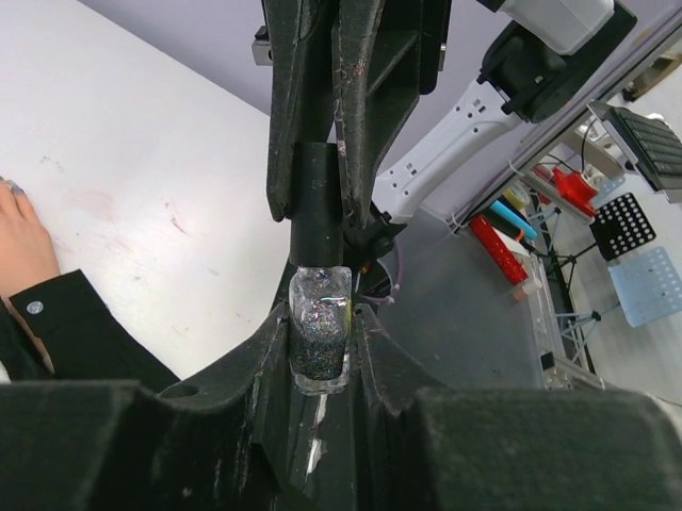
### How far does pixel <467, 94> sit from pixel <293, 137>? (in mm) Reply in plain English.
A straight line from pixel <293, 137> to pixel <467, 94> would be 411 mm long.

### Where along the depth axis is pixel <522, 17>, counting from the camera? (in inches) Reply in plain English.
Seen from the camera, pixel <522, 17> lies at a depth of 12.2 in.

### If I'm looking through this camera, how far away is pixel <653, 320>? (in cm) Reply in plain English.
Pixel <653, 320> has a depth from the camera of 216.6 cm.

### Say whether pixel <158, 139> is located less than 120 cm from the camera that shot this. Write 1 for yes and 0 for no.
1

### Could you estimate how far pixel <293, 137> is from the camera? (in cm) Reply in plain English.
Pixel <293, 137> appears at a camera distance of 11.7 cm.

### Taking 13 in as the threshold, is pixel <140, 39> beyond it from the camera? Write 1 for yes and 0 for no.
1

